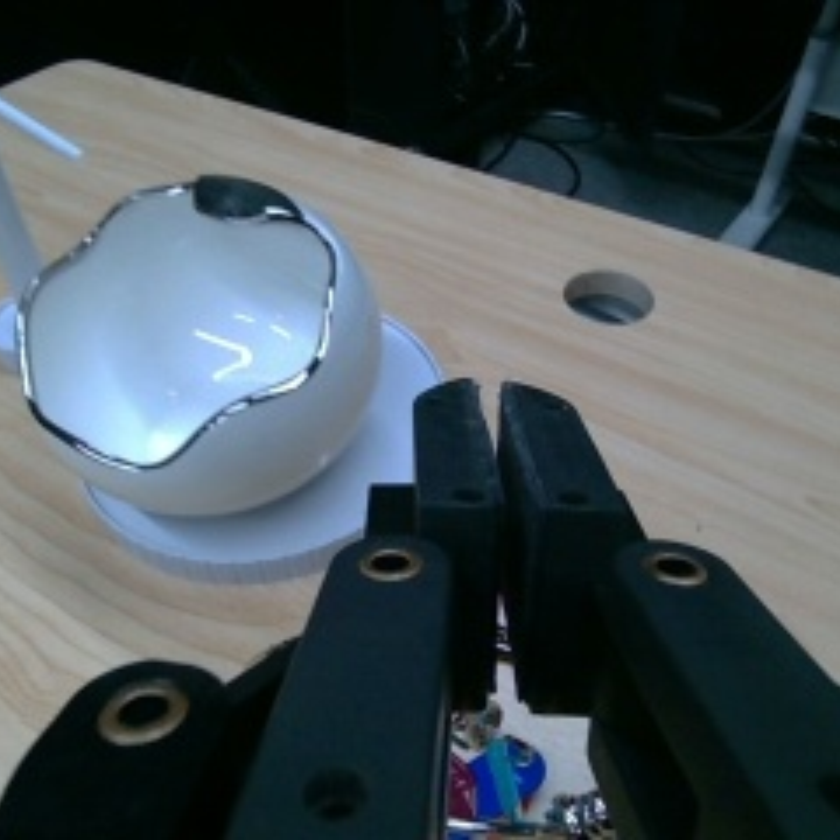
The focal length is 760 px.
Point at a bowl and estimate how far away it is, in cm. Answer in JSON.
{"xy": [197, 323], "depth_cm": 34.1}
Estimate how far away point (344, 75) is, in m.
1.542
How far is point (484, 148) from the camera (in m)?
1.901
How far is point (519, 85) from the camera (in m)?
1.851
